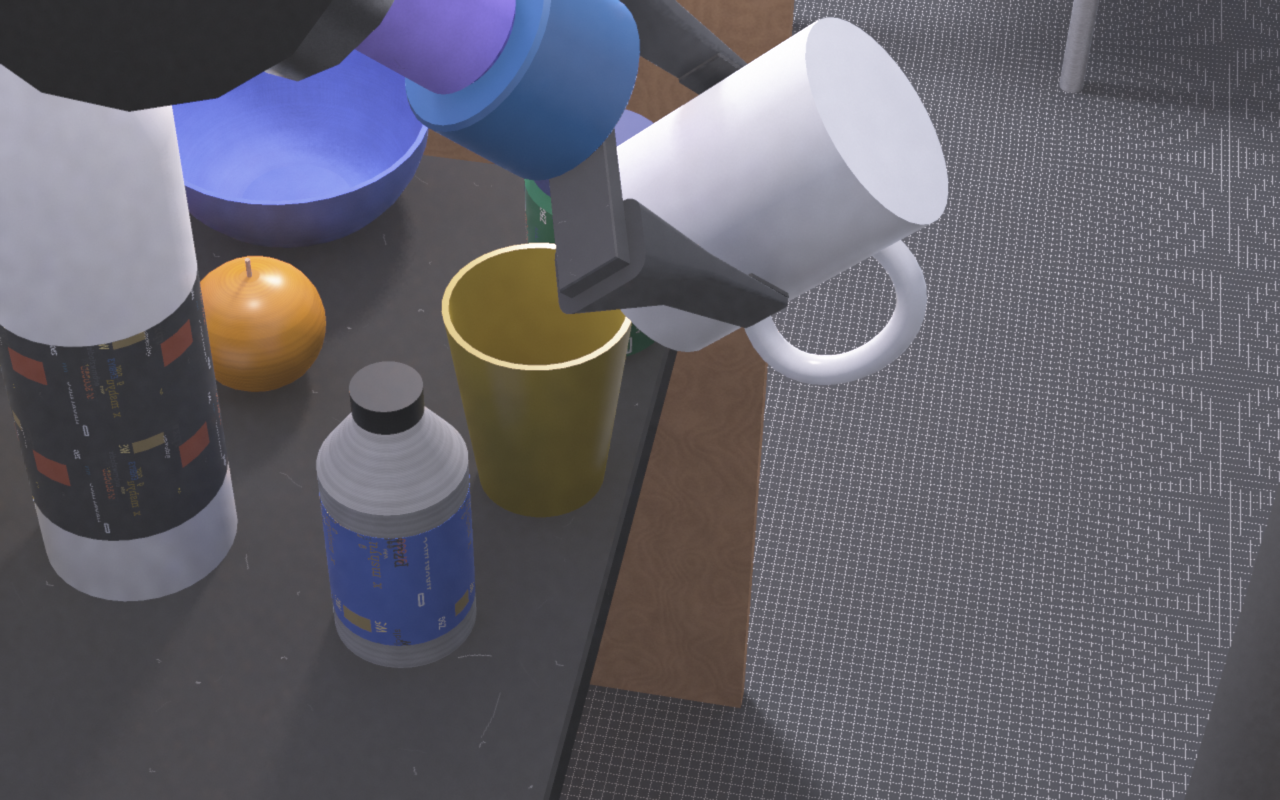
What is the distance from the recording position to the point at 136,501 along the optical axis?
38.27 inches

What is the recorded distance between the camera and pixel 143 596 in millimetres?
1013

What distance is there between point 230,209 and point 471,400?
0.667ft

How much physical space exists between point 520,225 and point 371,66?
12.2cm

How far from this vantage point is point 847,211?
684 millimetres

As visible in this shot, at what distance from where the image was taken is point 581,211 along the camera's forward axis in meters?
0.643

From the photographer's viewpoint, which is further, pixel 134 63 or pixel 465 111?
pixel 465 111

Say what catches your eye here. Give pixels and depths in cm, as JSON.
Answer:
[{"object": "bottle", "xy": [397, 523], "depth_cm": 92.5}, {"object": "cup", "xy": [534, 408], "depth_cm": 99.3}]

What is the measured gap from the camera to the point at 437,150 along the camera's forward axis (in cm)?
160.0

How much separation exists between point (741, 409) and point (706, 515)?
12.4cm

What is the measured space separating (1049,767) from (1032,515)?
0.297 m

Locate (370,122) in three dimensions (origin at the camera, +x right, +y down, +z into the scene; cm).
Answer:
(-14.8, -15.3, 123.9)

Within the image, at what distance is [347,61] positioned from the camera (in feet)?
4.056

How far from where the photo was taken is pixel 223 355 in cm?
107.6

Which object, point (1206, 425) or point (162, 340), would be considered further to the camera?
point (1206, 425)

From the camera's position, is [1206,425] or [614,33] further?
[1206,425]

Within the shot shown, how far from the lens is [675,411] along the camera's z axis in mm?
1732

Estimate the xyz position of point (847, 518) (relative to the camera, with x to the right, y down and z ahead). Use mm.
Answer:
(196, 112, 2129)
